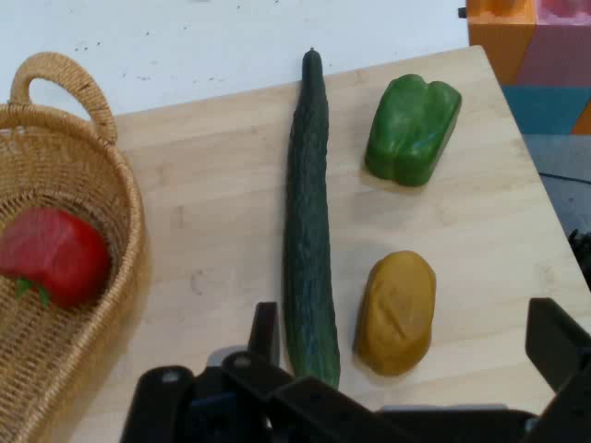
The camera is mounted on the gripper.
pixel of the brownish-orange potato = [397, 313]
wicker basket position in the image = [55, 389]
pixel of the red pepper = [54, 256]
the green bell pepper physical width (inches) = 2.5
